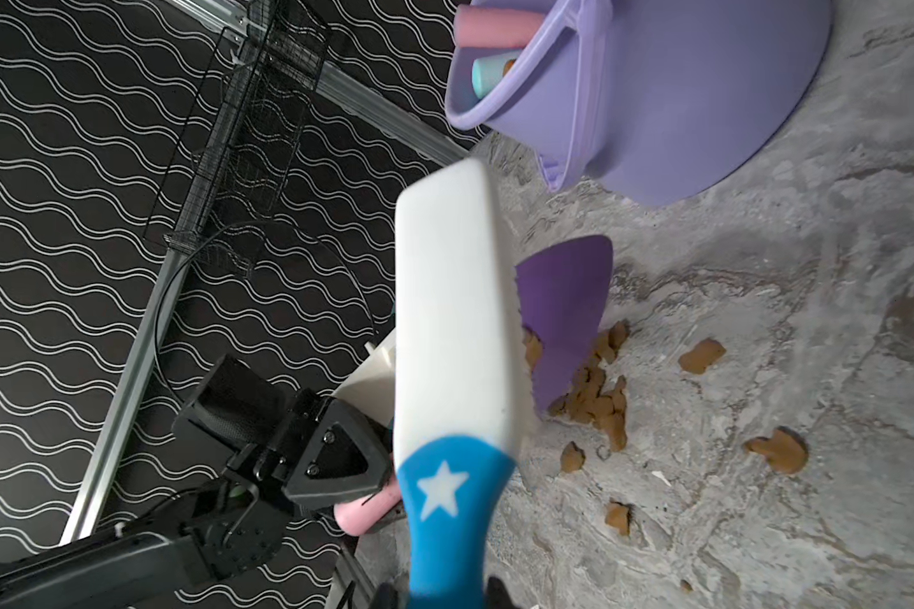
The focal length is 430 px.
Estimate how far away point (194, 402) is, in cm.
32.1
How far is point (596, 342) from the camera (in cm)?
36.3
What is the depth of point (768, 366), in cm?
24.4
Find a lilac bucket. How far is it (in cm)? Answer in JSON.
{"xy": [649, 88], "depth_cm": 23.4}
